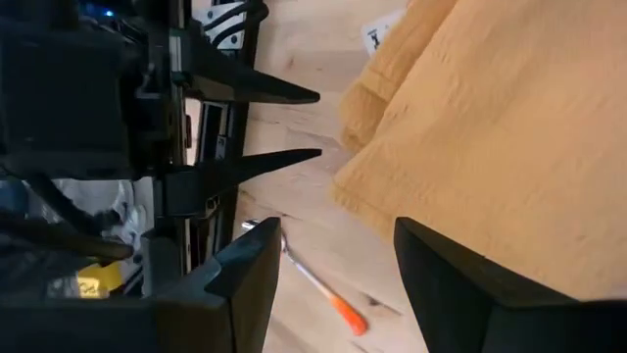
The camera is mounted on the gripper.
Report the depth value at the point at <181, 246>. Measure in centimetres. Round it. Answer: 16
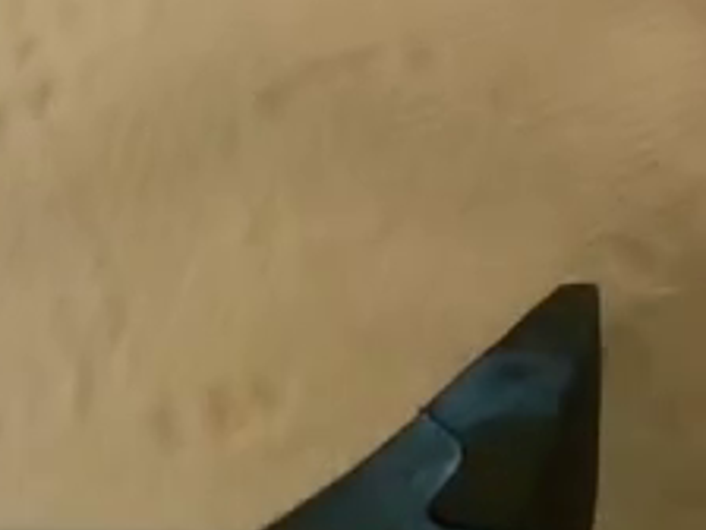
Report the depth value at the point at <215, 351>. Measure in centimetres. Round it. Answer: 13
